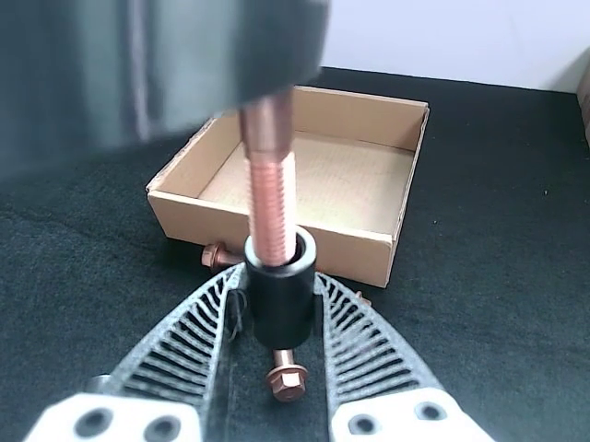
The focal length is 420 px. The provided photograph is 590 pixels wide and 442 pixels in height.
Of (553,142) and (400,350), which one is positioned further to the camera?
(553,142)

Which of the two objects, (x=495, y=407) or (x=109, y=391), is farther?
(x=495, y=407)

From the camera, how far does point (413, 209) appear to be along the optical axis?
0.304m

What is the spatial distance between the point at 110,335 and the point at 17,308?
0.217ft

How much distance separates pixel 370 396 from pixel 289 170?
49 mm

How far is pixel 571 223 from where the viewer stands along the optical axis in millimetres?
285

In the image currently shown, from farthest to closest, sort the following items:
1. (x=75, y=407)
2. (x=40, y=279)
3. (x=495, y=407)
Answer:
1. (x=40, y=279)
2. (x=495, y=407)
3. (x=75, y=407)

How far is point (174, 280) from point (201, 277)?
0.017m

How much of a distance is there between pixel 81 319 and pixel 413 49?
384 mm

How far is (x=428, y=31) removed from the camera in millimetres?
414

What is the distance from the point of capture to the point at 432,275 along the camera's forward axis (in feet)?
0.850

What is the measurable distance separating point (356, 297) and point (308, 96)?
0.847 ft

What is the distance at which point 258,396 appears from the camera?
0.211 m

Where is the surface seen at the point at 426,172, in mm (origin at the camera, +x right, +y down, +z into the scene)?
(109, -34, 335)

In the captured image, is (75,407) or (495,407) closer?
(75,407)

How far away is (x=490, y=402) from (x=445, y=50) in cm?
34.1

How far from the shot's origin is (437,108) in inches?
15.99

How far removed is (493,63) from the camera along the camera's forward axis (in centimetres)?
41.5

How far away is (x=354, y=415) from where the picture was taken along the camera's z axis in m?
0.075

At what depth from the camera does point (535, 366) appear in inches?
8.38

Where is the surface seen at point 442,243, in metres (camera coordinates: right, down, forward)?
(0.101, 0.019, 0.278)

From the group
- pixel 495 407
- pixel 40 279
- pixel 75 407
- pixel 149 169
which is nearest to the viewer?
pixel 75 407

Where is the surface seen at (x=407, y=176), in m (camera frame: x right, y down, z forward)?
(0.090, -0.030, 0.323)
